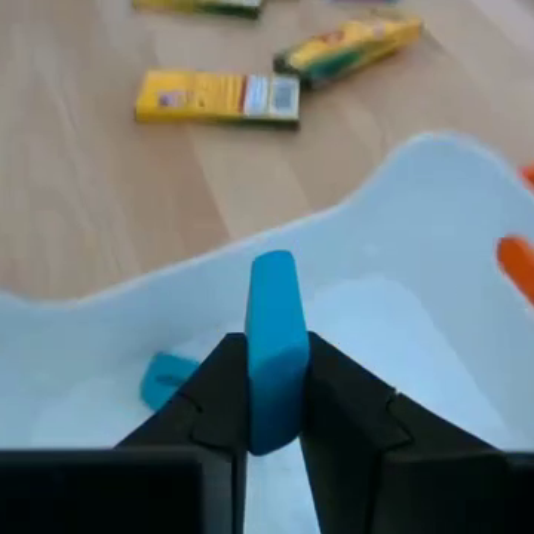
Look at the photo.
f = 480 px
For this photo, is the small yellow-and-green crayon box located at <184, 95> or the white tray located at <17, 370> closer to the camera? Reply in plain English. The white tray, I think.
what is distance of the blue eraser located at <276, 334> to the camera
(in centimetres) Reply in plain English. Approximately 9.0 centimeters.
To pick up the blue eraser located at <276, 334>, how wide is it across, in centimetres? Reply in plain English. Something like 1.1 centimeters.
